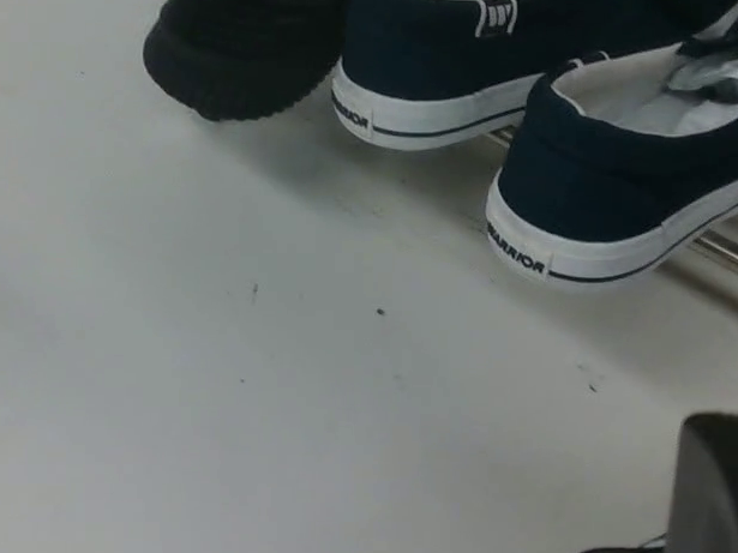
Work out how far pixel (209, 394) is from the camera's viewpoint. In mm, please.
485 mm
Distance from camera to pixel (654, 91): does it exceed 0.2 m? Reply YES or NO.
YES
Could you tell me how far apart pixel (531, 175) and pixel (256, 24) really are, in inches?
7.0 in
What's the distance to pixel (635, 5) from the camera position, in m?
0.525 m
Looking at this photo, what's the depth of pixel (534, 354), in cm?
52.3 cm
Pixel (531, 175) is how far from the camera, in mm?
420 mm
